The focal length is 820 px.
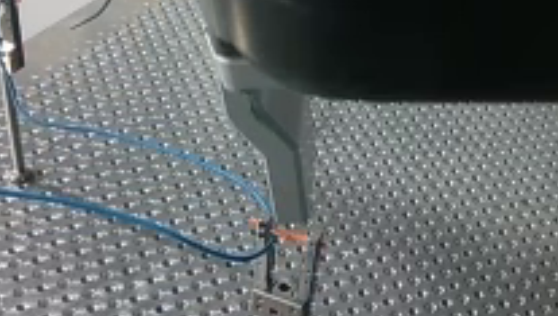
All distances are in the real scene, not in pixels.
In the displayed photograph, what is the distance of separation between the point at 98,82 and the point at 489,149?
0.38 meters

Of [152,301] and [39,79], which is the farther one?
[39,79]

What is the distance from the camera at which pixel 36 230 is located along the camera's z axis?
642 millimetres

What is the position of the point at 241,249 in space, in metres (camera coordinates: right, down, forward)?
(-0.028, 0.070, 0.637)

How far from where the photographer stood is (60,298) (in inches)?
23.29

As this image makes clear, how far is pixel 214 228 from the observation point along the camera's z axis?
656 millimetres

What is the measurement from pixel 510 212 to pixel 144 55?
0.40 metres

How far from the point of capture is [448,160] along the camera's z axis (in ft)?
2.43

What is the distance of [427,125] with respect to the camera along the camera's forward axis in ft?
2.57

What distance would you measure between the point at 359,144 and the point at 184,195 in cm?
17.1

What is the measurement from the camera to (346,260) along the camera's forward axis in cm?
63.3

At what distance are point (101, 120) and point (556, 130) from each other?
435mm

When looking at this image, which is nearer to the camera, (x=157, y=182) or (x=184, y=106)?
(x=157, y=182)

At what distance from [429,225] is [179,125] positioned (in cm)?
24.6

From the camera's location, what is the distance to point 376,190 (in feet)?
2.31

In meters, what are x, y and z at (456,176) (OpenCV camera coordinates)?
(0.159, 0.017, 0.723)

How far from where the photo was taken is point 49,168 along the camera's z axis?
0.70m

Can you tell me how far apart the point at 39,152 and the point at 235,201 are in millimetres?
170

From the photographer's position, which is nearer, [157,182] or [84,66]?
[157,182]

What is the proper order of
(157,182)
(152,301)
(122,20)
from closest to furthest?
(152,301) → (157,182) → (122,20)

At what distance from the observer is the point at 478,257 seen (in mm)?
642

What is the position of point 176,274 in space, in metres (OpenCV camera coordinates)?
(-0.074, 0.085, 0.613)

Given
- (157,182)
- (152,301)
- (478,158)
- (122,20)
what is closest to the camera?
(152,301)
